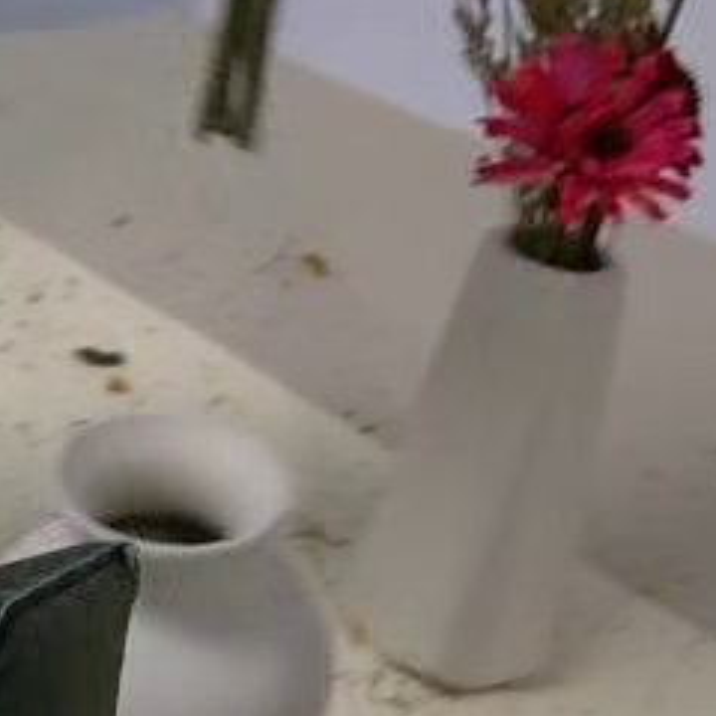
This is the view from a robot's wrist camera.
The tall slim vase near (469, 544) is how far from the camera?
Its depth is about 14.3 in.
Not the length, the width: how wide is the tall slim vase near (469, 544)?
Maybe 2.3 in.
